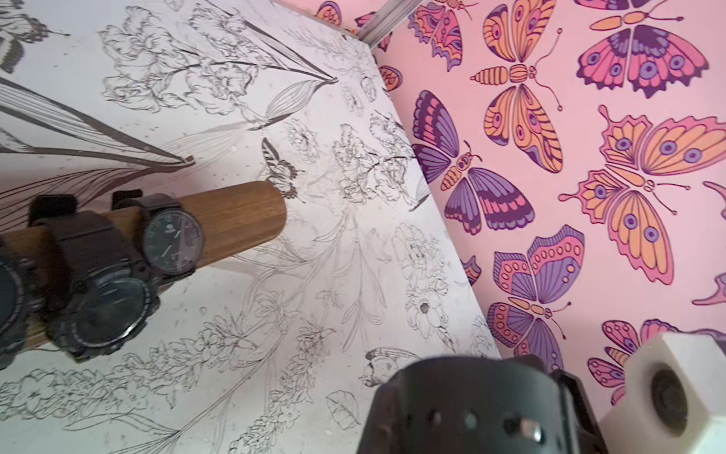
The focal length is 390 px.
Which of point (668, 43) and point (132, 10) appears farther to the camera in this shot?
point (668, 43)

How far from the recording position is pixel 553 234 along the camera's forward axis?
0.646 m

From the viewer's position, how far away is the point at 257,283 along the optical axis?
40.7 centimetres

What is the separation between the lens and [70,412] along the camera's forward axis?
280 mm

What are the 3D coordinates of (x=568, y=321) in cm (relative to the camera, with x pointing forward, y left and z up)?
(65.0, -35.6, -15.2)

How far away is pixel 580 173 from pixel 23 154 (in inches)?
26.77

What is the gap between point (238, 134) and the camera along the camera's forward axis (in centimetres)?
46.1

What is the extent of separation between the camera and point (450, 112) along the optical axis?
0.744 metres

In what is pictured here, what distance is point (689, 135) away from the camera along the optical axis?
503 millimetres

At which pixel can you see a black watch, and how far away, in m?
(116, 309), 0.233 m

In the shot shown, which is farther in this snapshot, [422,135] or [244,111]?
[422,135]

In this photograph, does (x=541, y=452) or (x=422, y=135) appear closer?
(x=541, y=452)

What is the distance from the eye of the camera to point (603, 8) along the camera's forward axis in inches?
21.65

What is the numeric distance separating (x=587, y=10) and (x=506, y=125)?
0.216 m

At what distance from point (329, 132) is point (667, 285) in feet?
1.833

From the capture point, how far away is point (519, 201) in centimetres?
67.6

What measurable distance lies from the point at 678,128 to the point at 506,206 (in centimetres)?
28.7

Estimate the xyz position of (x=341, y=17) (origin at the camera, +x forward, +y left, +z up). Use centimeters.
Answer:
(76.0, 4.2, 39.9)
